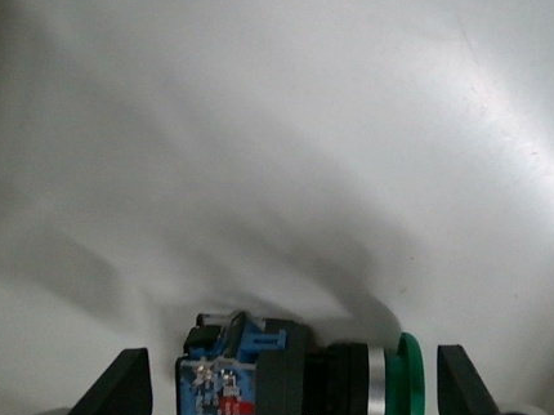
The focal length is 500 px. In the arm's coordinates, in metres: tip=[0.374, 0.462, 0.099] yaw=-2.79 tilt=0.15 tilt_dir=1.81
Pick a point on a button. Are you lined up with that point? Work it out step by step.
Button: pixel (299, 398)
Where the gripper would land: (293, 356)
Offset right in the picture ~ 0.002 m
Offset up in the picture ~ -0.006 m
Picture right, in the arm's axes = (cos(yaw), sin(yaw)) = (cos(-2.79), sin(-2.79)) = (-0.939, -0.344)
Picture up, in the arm's axes = (-sin(yaw), cos(yaw)) = (0.344, -0.939)
Move = offset right * picture right + offset up * picture up = 0.002 * (-0.939, -0.344) + (-0.006) * (0.344, -0.939) = (-0.004, 0.005) m
New position = tip + move = (0.374, 0.462) + (-0.004, 0.005) = (0.370, 0.467) m
Distance to move = sqrt((-0.004)**2 + 0.005**2) = 0.006 m
Lined up (within 0.02 m)? 0.006 < 0.02, so yes
